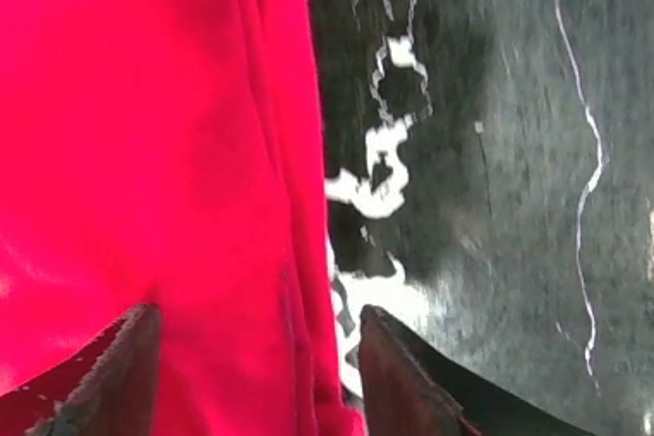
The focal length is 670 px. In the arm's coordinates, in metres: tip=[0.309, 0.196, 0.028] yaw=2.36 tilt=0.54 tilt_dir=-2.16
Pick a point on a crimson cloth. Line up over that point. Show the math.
Crimson cloth: at (12, 112)
Going straight down, the gripper lands at: (254, 323)
Gap right in the picture ≈ -0.048 m
Gap up in the picture ≈ 0.047 m
Picture right, in the arm's axes = (cos(yaw), sin(yaw)) = (cos(2.36), sin(2.36)) = (-0.710, 0.704)
Picture up, in the arm's axes = (-sin(yaw), cos(yaw)) = (-0.704, -0.710)
Move = gap right × picture right + gap up × picture up = -0.048 × (-0.710, 0.704) + 0.047 × (-0.704, -0.710) = (0.001, -0.067) m
Target = tip + move = (0.309, 0.196) + (0.001, -0.067) = (0.310, 0.129) m
Distance to move = √(0.001² + (-0.067)²) = 0.067 m
Already lined up (within 0.02 m)? 0.067 ≥ 0.02, so no
